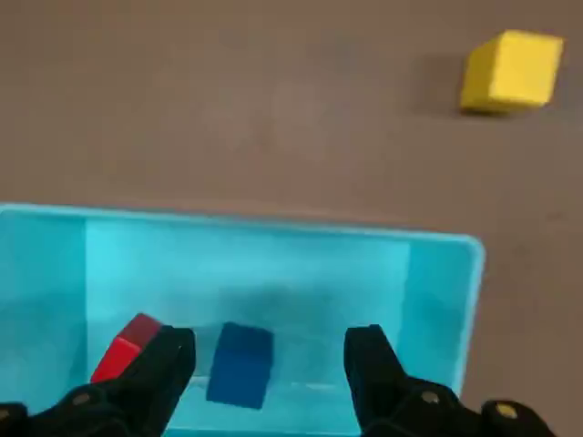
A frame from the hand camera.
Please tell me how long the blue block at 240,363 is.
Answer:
6.9 cm
